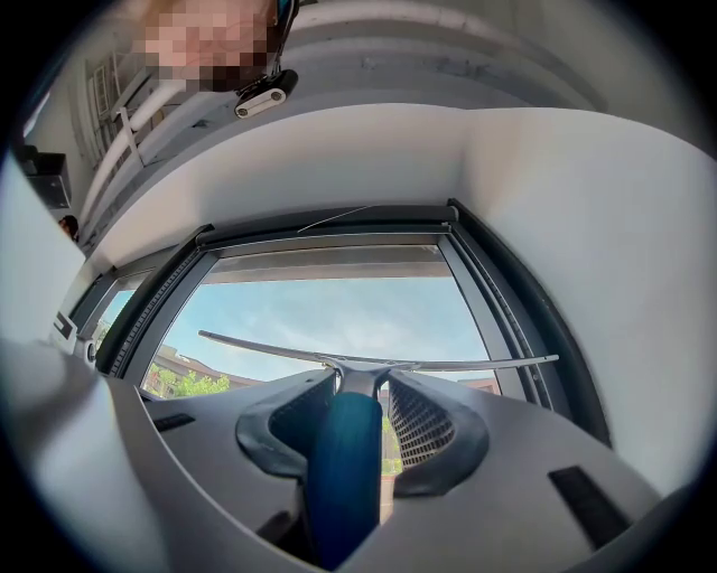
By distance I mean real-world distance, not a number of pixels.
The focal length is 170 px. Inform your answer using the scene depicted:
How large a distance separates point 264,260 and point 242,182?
0.855 feet

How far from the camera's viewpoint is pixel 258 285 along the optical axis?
50.6cm

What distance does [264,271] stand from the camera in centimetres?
52.1

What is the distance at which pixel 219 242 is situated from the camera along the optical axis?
1.355ft

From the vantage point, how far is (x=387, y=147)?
13.79 inches

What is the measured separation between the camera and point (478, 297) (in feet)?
0.870

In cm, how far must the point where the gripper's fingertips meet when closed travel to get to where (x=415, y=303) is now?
36.4

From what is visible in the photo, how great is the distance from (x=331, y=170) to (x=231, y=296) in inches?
19.56

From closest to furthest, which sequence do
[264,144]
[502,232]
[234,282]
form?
[502,232]
[264,144]
[234,282]

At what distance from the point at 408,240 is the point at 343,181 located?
0.243 meters

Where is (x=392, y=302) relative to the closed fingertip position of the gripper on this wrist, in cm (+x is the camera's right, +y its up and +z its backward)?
(8.7, 1.5, -34.4)

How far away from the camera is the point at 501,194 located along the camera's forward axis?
24.6cm

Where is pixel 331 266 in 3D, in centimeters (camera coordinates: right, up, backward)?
(-10.0, 6.8, -52.2)

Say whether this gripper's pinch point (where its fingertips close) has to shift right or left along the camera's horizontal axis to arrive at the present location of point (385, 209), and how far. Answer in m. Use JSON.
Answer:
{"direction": "right", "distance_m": 0.064}

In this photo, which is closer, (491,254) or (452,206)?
(491,254)

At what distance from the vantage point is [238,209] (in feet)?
1.539

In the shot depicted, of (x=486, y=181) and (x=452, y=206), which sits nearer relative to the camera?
(x=486, y=181)

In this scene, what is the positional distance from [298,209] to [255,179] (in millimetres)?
162

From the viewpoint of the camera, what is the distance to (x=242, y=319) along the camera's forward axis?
1.483 feet

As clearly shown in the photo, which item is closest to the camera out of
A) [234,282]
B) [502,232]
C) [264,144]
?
[502,232]

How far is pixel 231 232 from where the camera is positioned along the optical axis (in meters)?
0.411

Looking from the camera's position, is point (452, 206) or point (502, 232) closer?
point (502, 232)

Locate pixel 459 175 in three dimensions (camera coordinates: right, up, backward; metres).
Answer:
(0.267, 0.313, -0.377)

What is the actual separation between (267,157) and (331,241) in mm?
305

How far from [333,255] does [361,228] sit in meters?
0.165

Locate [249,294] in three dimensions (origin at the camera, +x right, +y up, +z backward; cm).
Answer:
(-36.9, -2.0, -49.0)
